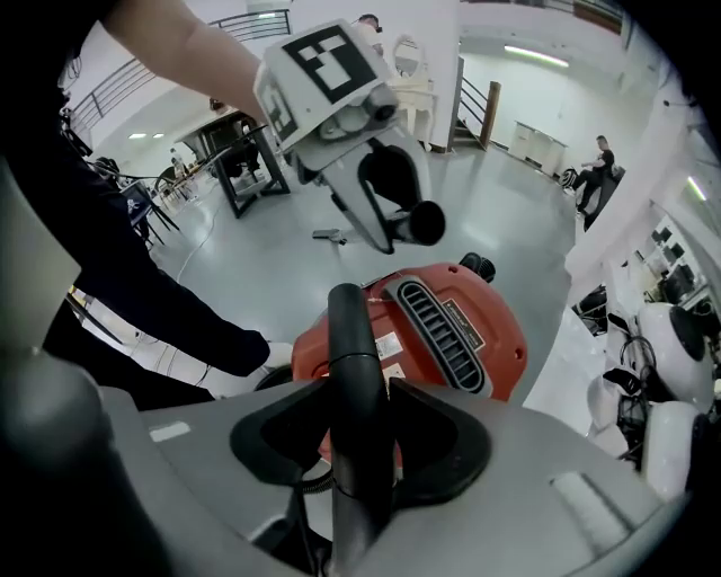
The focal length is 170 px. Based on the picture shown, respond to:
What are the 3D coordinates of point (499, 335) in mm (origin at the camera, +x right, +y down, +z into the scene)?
(141, 43, 142)

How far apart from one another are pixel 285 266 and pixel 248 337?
45.5cm

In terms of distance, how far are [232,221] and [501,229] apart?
6.676ft

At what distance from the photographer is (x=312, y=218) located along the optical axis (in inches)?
40.98

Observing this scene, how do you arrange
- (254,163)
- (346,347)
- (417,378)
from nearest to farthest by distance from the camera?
(346,347) → (417,378) → (254,163)

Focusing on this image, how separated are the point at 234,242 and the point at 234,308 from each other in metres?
0.571

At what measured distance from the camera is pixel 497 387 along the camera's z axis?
121mm

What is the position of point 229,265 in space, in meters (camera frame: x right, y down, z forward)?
(-0.802, -0.169, 0.885)

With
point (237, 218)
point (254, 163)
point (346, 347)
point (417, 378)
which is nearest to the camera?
point (346, 347)

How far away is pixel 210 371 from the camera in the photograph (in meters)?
0.571

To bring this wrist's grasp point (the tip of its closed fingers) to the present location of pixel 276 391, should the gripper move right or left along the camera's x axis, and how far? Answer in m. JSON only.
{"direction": "left", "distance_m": 0.035}

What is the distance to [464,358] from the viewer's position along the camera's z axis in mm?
108

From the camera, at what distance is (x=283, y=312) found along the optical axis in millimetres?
685

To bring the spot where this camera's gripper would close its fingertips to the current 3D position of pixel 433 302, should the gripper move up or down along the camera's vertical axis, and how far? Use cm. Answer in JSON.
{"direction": "up", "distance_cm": 4.5}

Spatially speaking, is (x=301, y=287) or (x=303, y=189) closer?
(x=301, y=287)

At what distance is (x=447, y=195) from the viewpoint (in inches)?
45.10

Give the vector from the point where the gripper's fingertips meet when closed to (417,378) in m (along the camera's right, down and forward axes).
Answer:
(0.057, 0.023, 0.032)

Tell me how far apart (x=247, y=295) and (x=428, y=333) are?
34.52 inches

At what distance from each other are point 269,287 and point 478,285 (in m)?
0.822

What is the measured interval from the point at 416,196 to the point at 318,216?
1.033 meters

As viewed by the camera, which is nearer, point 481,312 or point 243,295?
point 481,312

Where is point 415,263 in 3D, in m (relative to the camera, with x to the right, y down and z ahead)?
(0.257, -0.141, 0.776)

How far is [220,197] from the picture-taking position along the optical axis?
60.66 inches

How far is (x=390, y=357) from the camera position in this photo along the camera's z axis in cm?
15.3

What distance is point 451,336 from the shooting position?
0.118 m

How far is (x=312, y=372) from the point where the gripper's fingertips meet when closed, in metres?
0.073

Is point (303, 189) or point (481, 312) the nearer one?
point (481, 312)
